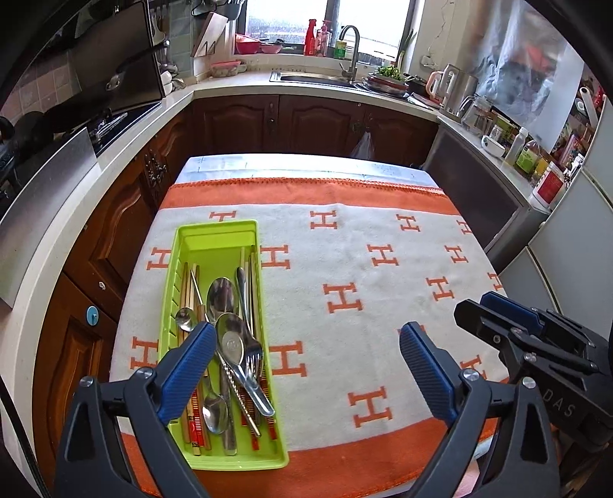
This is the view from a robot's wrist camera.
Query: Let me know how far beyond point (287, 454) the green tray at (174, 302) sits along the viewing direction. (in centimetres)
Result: 10.3 cm
